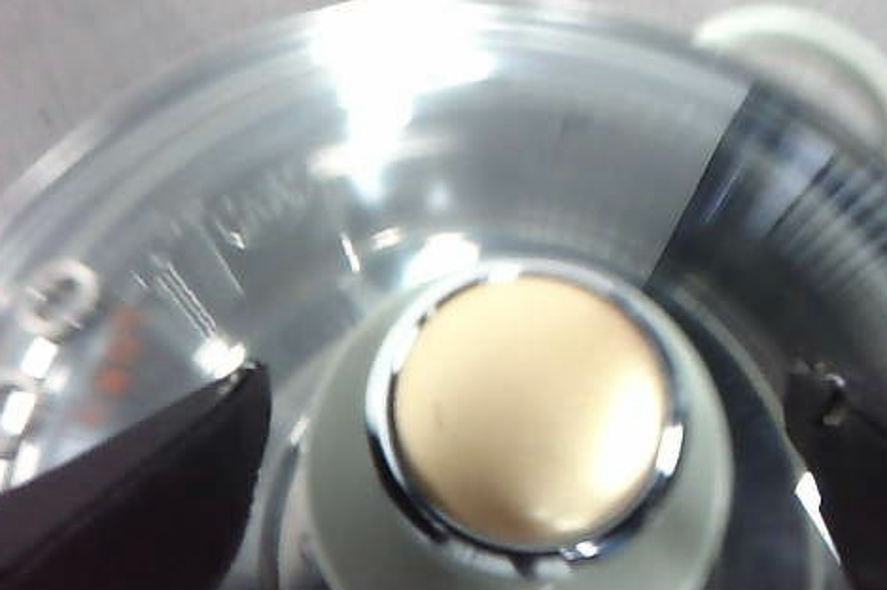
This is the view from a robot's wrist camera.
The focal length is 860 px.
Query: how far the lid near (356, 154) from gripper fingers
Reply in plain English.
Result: The Euclidean distance from the gripper fingertips to the lid near (356, 154) is 4.1 inches.
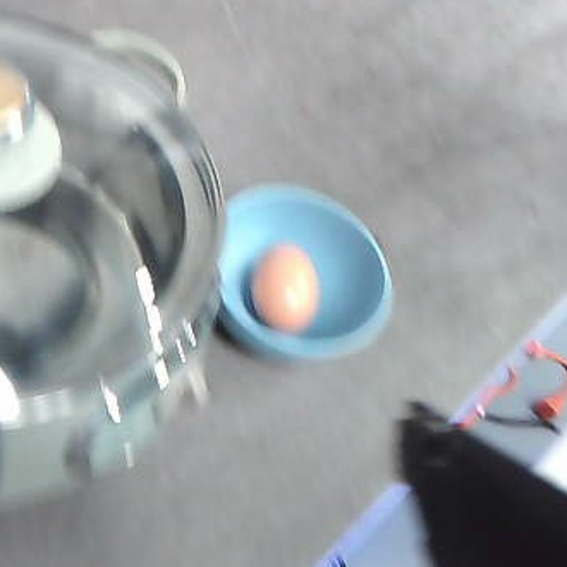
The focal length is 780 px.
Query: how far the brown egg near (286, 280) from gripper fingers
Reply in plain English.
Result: The Euclidean distance from the gripper fingertips to the brown egg near (286, 280) is 14.3 inches.
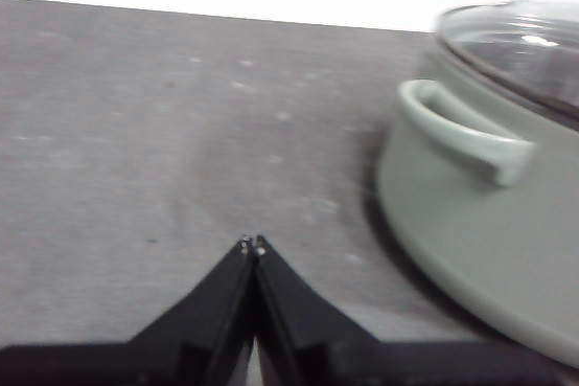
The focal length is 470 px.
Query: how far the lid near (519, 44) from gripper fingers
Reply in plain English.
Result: The Euclidean distance from the gripper fingertips to the lid near (519, 44) is 12.2 inches.
